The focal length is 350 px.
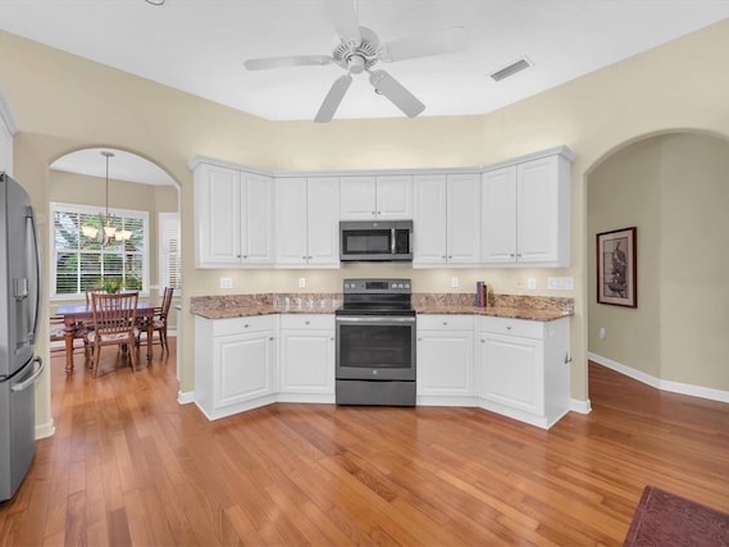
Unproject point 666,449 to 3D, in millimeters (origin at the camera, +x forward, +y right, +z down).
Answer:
(2478, 2184, 1265)

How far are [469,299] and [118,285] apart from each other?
4656 millimetres

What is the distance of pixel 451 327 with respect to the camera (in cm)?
329

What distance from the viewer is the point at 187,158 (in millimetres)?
3520

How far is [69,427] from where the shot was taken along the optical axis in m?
2.97

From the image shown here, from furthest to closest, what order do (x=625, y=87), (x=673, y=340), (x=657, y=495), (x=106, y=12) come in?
(x=673, y=340) → (x=625, y=87) → (x=106, y=12) → (x=657, y=495)

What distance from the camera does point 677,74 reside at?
2.69m

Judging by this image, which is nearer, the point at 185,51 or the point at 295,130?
the point at 185,51

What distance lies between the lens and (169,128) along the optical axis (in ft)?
11.2

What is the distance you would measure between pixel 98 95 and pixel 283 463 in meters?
3.36

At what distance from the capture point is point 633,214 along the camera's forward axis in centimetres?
411

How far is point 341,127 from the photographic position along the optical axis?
4010mm

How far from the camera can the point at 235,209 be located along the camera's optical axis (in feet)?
11.5

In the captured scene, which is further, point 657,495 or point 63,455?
point 63,455

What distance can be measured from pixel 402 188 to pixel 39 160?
3073 millimetres

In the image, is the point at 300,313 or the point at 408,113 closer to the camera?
the point at 408,113

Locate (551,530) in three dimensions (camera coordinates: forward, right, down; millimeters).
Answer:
(1730, 937, 1287)

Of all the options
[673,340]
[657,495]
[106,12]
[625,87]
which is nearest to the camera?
[657,495]

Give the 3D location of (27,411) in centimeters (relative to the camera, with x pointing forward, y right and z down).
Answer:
(231, -217, 89)

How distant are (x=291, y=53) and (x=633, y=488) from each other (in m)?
3.89

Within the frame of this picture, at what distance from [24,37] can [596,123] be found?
15.5 feet

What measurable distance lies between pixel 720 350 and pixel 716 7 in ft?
9.77

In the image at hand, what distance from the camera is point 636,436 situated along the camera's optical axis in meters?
2.68
